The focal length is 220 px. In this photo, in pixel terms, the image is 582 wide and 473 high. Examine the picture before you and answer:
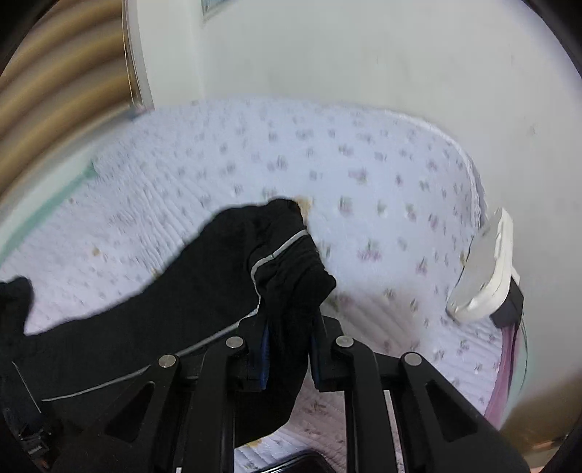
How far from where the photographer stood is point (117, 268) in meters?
0.280

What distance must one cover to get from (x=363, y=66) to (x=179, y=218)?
0.374m

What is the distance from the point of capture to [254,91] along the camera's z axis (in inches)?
18.74

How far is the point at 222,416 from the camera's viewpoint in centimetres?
4.4

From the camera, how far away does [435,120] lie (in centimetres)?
26.1

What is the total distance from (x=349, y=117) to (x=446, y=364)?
0.318 meters

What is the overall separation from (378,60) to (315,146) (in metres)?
0.213

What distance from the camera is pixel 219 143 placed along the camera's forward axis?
295 mm

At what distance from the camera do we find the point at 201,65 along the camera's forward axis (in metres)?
0.520

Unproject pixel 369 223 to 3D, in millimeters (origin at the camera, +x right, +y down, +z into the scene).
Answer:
(69, -18, 188)

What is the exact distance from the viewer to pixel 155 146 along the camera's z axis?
0.353m

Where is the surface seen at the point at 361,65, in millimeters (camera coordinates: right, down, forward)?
(121, -302, 277)

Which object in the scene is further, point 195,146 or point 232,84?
point 232,84

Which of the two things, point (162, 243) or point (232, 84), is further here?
point (232, 84)

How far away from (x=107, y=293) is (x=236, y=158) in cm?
27.7

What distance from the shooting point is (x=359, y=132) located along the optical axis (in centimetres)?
25.5

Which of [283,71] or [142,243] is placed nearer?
[142,243]
